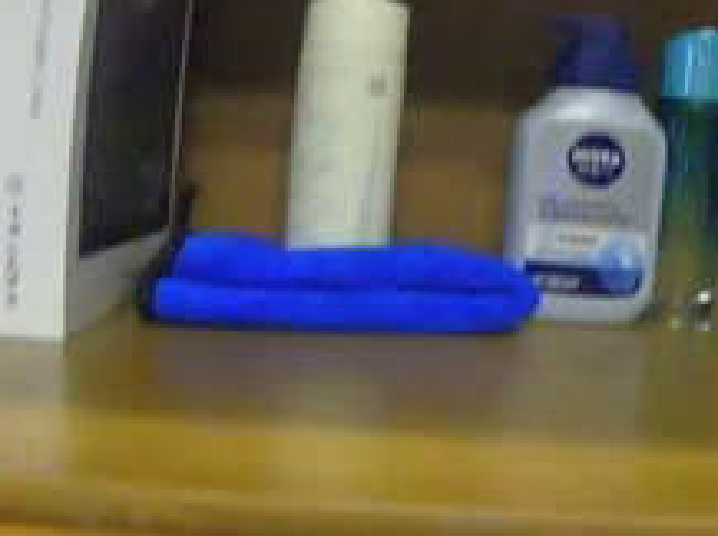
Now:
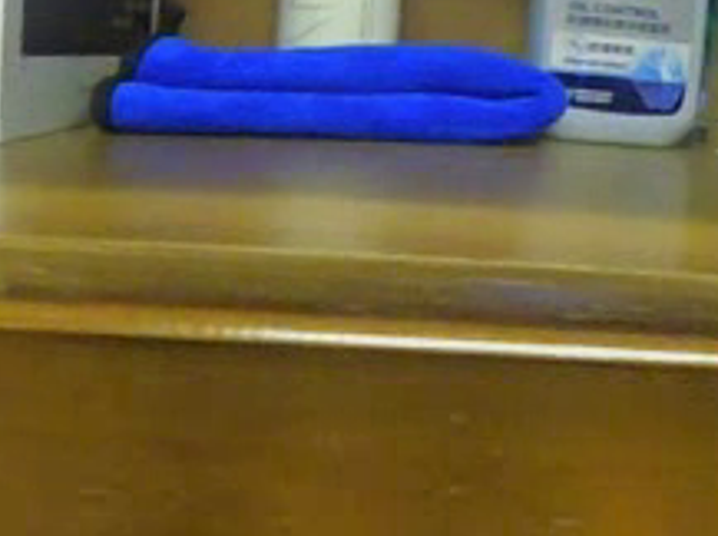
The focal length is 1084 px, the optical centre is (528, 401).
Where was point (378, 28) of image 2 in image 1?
[375, 221]
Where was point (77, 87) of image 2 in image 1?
[120, 276]
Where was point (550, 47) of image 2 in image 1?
[526, 239]
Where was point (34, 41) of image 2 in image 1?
[87, 242]
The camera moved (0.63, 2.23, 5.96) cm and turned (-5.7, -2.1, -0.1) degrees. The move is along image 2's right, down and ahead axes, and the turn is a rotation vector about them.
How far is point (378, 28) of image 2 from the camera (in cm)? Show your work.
In image 1: (375, 221)
Lens distortion: too large to triangulate
Depth ≈ 34.1 cm
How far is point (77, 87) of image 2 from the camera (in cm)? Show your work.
In image 1: (120, 276)
Lens distortion: too large to triangulate
Depth ≈ 30.1 cm
